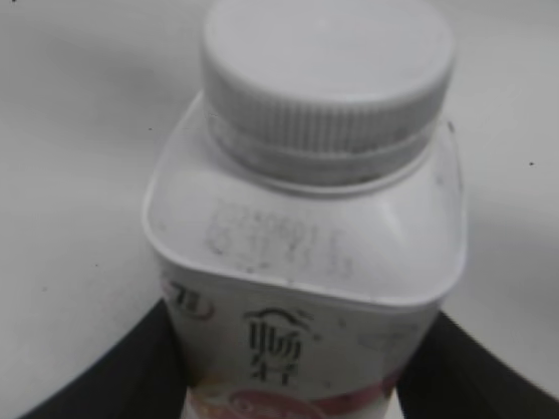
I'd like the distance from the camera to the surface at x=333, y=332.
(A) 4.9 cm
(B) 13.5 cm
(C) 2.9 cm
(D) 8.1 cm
(D)
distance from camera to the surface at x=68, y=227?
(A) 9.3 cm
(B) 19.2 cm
(B)
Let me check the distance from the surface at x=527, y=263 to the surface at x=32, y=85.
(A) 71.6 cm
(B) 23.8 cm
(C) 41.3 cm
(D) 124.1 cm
(B)
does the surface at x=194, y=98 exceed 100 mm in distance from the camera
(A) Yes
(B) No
(A)
